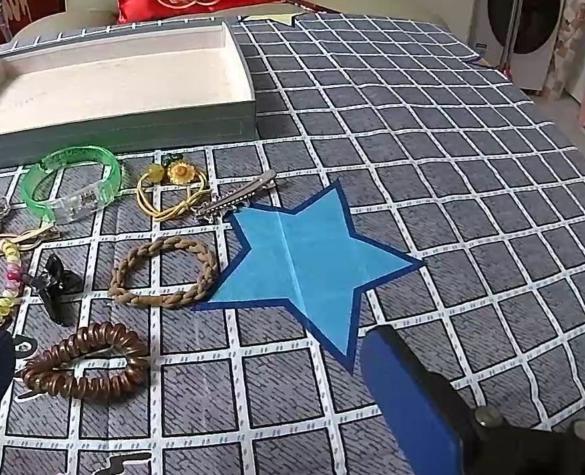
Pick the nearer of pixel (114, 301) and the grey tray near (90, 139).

Pixel (114, 301)

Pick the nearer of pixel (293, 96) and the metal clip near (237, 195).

The metal clip near (237, 195)

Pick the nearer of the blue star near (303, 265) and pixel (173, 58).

The blue star near (303, 265)

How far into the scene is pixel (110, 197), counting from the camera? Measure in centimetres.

25.5 centimetres

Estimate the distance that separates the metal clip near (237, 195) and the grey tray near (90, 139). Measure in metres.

0.123 metres

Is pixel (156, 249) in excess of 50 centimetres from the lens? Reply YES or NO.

NO

